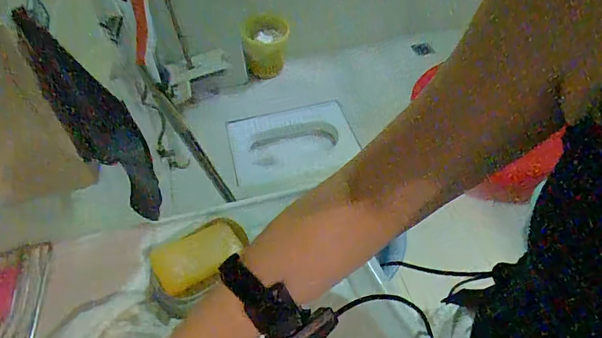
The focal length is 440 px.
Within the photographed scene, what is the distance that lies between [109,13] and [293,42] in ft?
0.484

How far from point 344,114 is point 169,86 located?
202 mm

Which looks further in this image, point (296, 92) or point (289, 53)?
point (296, 92)

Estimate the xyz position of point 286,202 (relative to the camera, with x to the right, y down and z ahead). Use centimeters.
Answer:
(-1.9, 4.6, 60.5)

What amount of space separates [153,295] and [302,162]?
0.784 ft

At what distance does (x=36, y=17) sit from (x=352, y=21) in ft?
0.882

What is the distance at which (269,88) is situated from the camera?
443 mm

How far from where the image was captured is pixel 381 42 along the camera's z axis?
43.3 cm

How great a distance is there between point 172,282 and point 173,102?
21.1cm

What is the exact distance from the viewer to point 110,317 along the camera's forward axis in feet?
1.577

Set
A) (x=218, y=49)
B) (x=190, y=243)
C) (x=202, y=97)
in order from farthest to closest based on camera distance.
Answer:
(x=190, y=243) → (x=202, y=97) → (x=218, y=49)

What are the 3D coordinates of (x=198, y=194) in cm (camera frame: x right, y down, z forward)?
(-13.5, 3.3, 57.5)

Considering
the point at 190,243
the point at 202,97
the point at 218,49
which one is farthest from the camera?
the point at 190,243

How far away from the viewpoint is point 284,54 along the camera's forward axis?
1.261 ft

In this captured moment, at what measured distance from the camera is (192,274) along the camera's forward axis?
0.520 meters

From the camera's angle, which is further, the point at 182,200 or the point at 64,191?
the point at 182,200

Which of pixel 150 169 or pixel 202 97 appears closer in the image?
pixel 202 97

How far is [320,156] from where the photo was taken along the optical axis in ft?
1.852

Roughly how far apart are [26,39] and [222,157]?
229mm

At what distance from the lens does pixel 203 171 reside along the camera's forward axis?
0.554 m

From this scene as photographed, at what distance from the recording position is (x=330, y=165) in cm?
58.2

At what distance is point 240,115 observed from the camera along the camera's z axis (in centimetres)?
47.7

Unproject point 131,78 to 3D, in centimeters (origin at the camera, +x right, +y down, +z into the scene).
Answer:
(-16.5, -8.8, 42.9)
